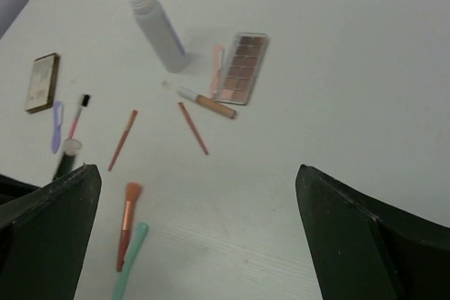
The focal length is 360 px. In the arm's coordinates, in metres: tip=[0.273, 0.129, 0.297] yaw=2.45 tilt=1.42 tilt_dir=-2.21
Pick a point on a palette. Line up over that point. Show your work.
Palette: at (240, 71)
Where the gripper would land: (283, 277)
Error right in the image ≈ -0.028 m
Error up in the image ≈ 0.295 m
Image right, in the arm's axes = (cos(yaw), sin(yaw)) = (cos(2.45), sin(2.45)) = (-0.770, 0.638)
Image up, in the arm's axes = (-sin(yaw), cos(yaw)) = (-0.638, -0.770)
Move = error right * image right + error up * image up = -0.028 * (-0.770, 0.638) + 0.295 * (-0.638, -0.770) = (-0.167, -0.245) m
Target = tip + move = (0.273, 0.129) + (-0.167, -0.245) = (0.106, -0.116) m
Length of the move = sqrt((-0.167)^2 + (-0.245)^2) = 0.297 m
Lined up before moving (within 0.02 m)? 0.297 >= 0.02, so no
